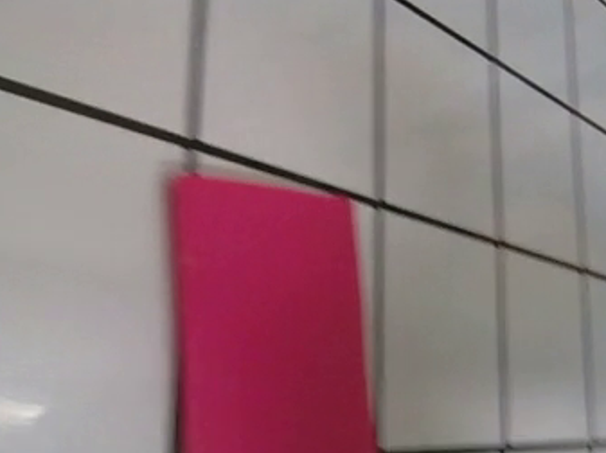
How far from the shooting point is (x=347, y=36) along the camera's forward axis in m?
0.301

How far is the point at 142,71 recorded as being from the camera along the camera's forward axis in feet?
0.717

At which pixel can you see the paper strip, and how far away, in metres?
(277, 398), 0.243 metres

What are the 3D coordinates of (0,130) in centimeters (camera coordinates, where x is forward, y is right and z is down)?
(18.1, -8.0, -2.6)

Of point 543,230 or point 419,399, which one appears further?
point 543,230

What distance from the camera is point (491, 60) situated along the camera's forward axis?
15.65 inches

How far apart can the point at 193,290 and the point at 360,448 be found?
99 millimetres

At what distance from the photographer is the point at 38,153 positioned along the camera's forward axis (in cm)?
18.8

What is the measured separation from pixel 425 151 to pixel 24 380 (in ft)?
0.706

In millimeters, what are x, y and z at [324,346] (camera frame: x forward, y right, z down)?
(264, 7, 44)

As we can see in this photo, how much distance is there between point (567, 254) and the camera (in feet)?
1.421

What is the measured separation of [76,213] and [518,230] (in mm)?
264

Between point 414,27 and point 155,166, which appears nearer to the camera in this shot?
point 155,166

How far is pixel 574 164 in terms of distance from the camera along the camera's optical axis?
457mm

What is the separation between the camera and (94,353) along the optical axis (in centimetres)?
19.3

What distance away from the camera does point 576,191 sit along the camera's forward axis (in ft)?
1.489

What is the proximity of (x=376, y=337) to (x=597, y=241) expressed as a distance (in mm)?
241

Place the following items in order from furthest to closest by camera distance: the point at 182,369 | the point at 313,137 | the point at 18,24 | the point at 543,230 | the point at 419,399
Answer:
the point at 543,230, the point at 419,399, the point at 313,137, the point at 182,369, the point at 18,24
